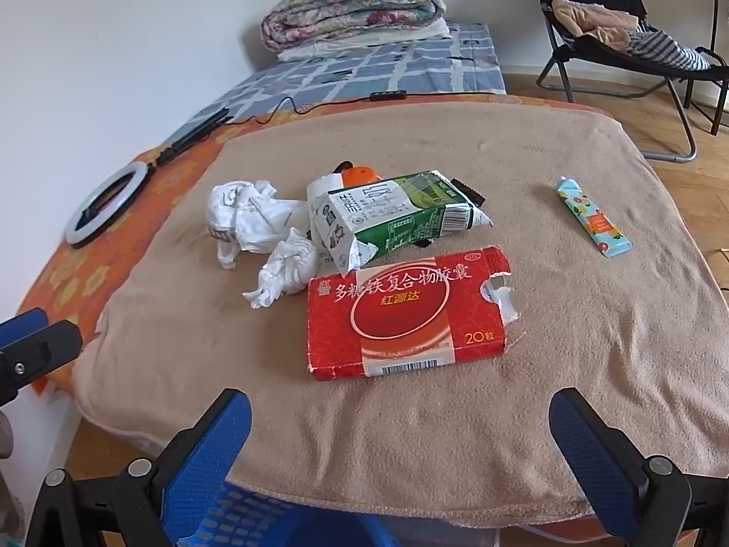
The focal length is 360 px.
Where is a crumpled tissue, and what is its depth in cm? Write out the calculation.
Location: (286, 273)
Opposite edges: (262, 308), (309, 240)
Size in pixels = √((309 - 262)² + (308 - 240)²) = 83 px
Physical size ≈ 6.8 cm
Distance = focal length × physical size / size in pixels = 360 × 6.8 / 83 = 29.5 cm
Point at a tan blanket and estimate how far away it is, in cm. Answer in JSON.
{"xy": [610, 354], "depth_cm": 22.5}
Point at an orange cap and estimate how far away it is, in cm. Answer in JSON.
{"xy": [359, 173], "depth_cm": 37.1}
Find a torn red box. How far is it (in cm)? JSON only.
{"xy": [408, 317], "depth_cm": 23.9}
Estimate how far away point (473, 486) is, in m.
0.188
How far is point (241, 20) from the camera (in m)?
1.074
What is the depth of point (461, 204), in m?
0.290
